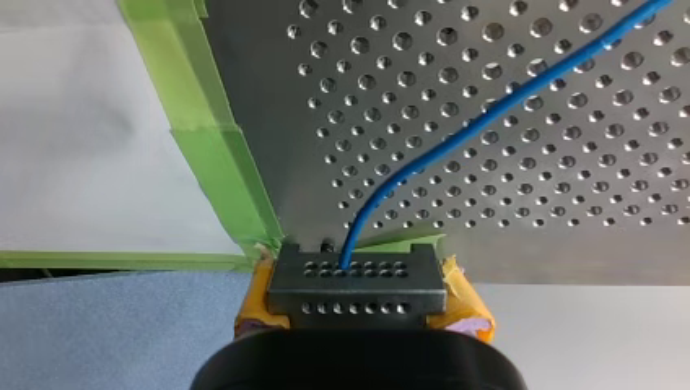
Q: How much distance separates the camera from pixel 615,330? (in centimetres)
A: 39.1 centimetres or so.
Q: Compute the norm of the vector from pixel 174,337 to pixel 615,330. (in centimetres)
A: Roughly 40.4 centimetres.
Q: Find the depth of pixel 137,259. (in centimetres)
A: About 42.1 centimetres from the camera.
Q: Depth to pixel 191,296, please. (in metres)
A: 0.453 metres, roughly.
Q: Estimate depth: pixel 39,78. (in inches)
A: Roughly 11.1 inches from the viewpoint.
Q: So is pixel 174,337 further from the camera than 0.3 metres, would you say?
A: Yes.
